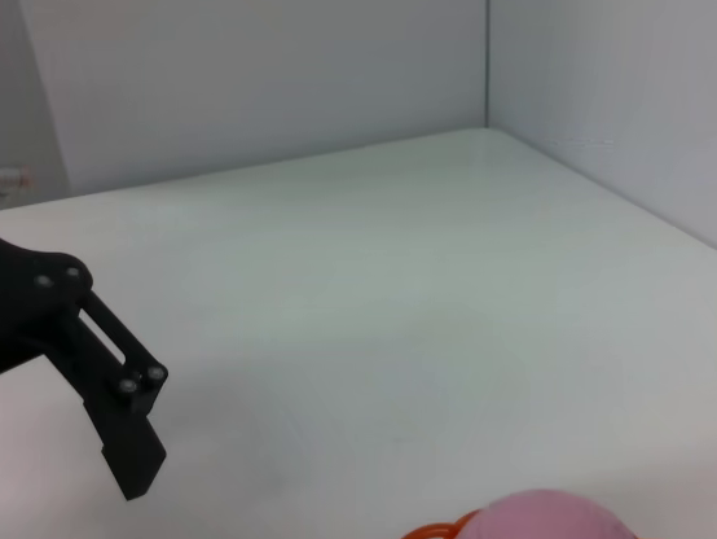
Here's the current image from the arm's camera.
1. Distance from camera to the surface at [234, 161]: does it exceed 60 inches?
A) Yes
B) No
B
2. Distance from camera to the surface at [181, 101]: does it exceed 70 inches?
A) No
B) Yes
A
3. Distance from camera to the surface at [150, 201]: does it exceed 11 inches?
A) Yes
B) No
A
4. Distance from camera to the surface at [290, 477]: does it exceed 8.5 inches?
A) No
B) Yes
B
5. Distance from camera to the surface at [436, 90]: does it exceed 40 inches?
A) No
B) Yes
A
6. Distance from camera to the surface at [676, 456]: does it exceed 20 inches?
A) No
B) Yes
A
